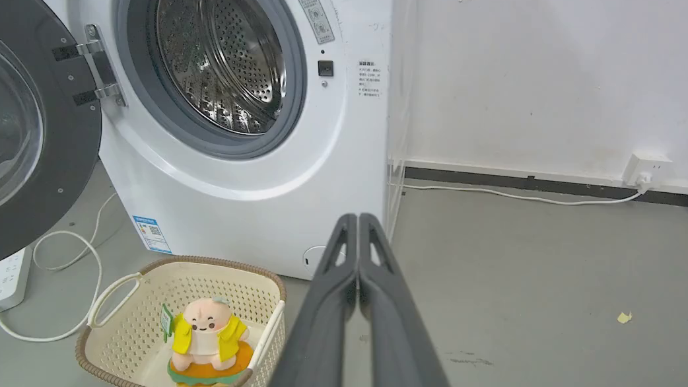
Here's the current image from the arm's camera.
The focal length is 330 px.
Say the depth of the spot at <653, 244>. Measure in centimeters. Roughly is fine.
I'd say 80 centimetres.

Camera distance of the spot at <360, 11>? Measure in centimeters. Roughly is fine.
41 centimetres, roughly.

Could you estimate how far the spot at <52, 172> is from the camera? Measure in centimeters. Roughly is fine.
Depth: 53 centimetres.

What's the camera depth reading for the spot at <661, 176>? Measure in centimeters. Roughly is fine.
Depth: 88 centimetres.

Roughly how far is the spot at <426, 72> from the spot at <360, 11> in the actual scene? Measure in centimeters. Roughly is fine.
I get 58 centimetres.

